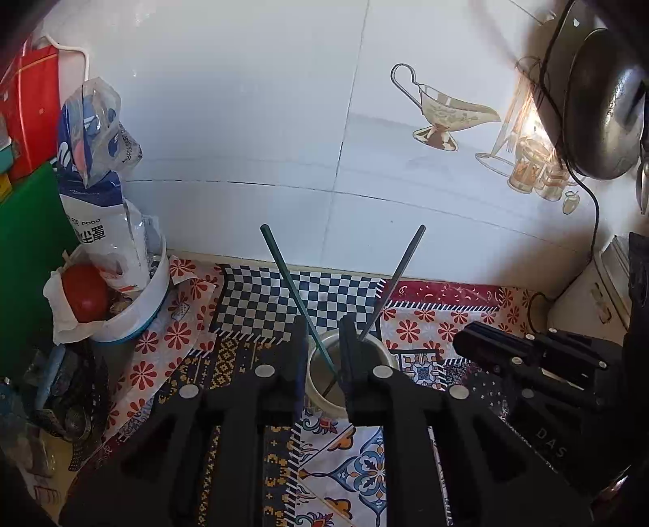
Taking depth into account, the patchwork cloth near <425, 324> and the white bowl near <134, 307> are 40.8 centimetres apart.
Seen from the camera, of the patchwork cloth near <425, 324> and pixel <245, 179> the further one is the patchwork cloth near <425, 324>.
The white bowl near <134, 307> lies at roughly 21.5 centimetres from the camera.
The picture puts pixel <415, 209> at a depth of 29.2 centimetres.
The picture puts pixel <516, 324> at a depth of 39.0 centimetres.
